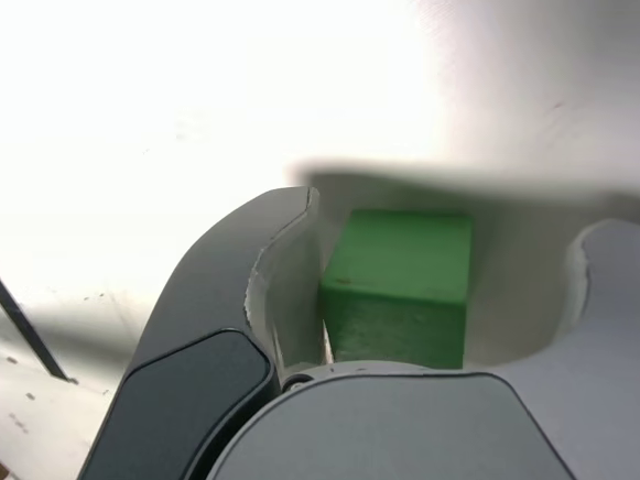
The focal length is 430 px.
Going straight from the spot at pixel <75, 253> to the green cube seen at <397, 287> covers 18.6 cm.
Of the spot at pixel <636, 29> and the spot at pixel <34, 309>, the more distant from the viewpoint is the spot at pixel <34, 309>.
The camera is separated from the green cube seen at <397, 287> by 11.3 cm.
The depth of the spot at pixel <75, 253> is 22.4 cm.
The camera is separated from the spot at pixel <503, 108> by 11.4 cm.
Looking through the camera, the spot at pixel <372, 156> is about 13.6 cm away.
